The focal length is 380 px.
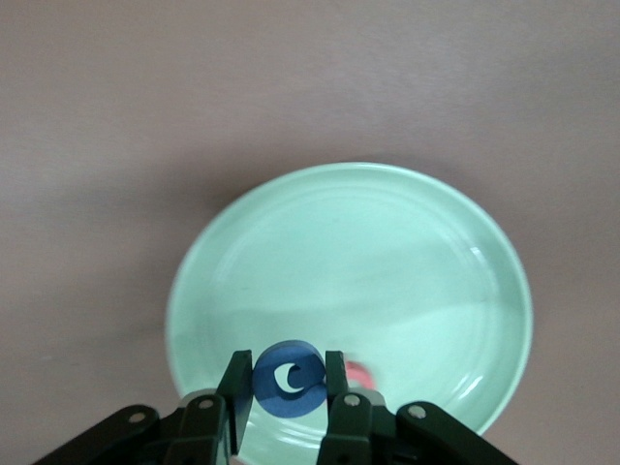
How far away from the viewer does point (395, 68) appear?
0.633 ft

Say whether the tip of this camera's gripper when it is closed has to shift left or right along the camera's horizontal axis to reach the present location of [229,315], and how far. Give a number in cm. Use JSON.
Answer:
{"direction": "left", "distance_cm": 3.9}

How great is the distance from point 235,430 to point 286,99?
6.10 inches

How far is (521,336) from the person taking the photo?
0.205 meters

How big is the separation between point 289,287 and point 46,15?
7.39 inches

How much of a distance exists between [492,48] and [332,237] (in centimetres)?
12.8

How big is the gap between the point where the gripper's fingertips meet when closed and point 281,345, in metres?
0.020

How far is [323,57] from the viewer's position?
192 mm

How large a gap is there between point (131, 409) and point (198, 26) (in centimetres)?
17.5

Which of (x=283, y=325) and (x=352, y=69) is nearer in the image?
(x=352, y=69)

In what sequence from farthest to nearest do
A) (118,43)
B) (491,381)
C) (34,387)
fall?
(34,387) > (491,381) > (118,43)

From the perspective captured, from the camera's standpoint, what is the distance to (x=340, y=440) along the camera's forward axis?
0.298 feet

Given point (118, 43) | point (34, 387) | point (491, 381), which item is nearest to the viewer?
point (118, 43)

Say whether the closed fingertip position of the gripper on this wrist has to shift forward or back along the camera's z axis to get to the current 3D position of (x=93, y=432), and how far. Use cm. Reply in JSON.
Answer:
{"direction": "back", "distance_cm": 6.2}

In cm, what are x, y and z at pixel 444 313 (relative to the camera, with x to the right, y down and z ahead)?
(7.9, 4.7, 22.2)

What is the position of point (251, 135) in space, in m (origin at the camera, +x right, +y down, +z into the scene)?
(-0.033, -0.053, 0.201)

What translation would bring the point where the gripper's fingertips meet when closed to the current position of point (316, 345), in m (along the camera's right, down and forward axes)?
(0.013, 0.008, 0.065)

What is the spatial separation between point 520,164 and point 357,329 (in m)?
0.132

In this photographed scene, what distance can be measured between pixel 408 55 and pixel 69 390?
0.288 meters

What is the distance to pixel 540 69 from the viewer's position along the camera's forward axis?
19.3 cm

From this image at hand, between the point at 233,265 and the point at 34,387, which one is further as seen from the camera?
the point at 34,387

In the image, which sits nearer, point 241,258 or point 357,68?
point 357,68

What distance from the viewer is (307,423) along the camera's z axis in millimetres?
236

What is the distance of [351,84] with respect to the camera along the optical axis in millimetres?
195

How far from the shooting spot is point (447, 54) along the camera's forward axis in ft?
0.627

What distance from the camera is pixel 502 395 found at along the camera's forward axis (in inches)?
8.40

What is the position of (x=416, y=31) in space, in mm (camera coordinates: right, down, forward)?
(53, -103, 188)
